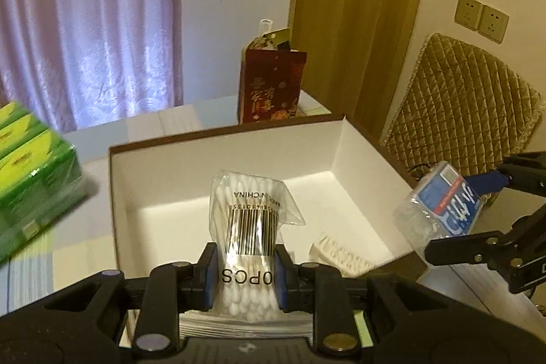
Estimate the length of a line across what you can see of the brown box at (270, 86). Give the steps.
True span ≈ 10.5 cm
Opposite edges: (239, 85), (300, 88)
Span in pixels = √((300 − 239)² + (88 − 85)²) = 61 px
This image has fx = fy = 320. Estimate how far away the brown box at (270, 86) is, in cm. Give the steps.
Depth = focal length × true span ÷ span in pixels = 320 × 10.5 ÷ 61 = 55.1 cm
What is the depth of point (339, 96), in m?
0.888
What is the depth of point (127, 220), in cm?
39.3
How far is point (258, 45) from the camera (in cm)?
49.3
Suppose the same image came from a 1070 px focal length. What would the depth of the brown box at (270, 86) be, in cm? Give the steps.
Depth = focal length × true span ÷ span in pixels = 1070 × 10.5 ÷ 61 = 184.2 cm
